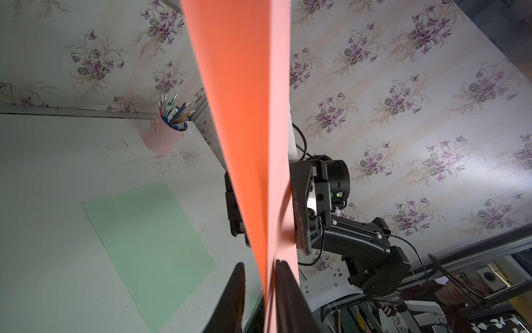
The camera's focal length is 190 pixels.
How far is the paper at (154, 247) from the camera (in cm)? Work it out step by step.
Physical size ≈ 29.5 cm
Endpoints: (124, 192), (184, 300)
Size in the image = √((184 − 124)² + (300 − 192)²) = 124 px
Depth = focal length × physical size ÷ size in the image = 190 × 29.5 ÷ 124 = 45.2 cm
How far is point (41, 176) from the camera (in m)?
0.381
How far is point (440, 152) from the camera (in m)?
0.608
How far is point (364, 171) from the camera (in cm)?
70.4
